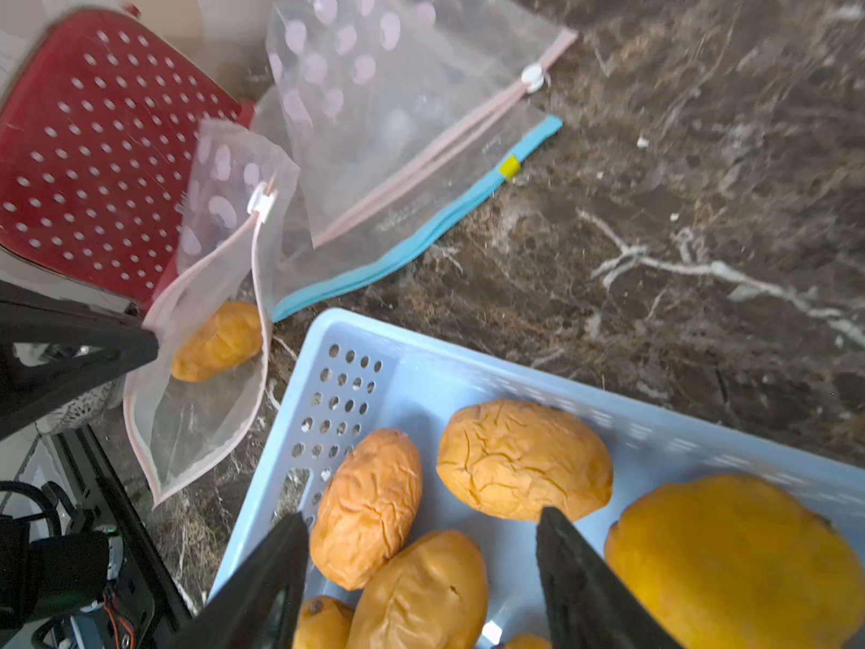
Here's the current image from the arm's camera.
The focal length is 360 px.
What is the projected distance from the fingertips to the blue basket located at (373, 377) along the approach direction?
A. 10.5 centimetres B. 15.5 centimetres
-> B. 15.5 centimetres
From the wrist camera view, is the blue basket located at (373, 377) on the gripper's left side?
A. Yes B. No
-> A. Yes
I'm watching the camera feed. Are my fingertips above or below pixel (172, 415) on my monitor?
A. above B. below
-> B. below
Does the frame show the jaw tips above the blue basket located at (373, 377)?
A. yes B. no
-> B. no
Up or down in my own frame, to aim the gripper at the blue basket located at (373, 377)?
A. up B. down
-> B. down
